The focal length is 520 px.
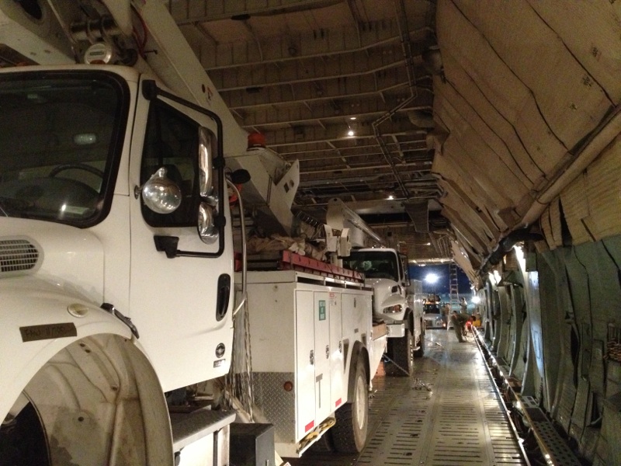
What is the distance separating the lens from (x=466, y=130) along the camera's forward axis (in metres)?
5.91

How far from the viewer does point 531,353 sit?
6.84m

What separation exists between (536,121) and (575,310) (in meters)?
1.91

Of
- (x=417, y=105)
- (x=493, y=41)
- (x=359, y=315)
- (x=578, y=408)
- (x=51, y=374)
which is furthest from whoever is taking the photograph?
(x=417, y=105)

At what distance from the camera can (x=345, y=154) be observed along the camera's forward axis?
11703 millimetres

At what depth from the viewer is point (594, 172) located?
3.53 m

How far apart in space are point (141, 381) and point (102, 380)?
186 mm

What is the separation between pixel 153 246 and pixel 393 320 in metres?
8.70

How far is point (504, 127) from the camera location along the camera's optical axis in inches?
185

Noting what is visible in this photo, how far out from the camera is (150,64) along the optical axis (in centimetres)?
333

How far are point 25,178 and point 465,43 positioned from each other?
349cm

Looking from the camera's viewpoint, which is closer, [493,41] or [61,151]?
[61,151]

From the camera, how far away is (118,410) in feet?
7.25

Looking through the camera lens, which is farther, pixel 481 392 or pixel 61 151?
pixel 481 392

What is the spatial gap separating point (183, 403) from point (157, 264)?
1079 mm

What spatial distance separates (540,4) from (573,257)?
2.45 m

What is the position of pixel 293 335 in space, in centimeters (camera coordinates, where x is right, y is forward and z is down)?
(-12, 379, 74)

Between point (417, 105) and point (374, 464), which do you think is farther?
point (417, 105)

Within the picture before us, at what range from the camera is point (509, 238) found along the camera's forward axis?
20.1 ft

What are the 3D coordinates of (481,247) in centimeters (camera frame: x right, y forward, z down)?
(363, 1103, 30)

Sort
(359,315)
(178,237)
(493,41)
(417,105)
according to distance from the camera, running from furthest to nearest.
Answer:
(417,105), (359,315), (493,41), (178,237)

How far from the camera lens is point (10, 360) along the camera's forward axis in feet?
4.92

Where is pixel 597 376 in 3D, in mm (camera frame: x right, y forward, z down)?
(2296, 4160, 1146)
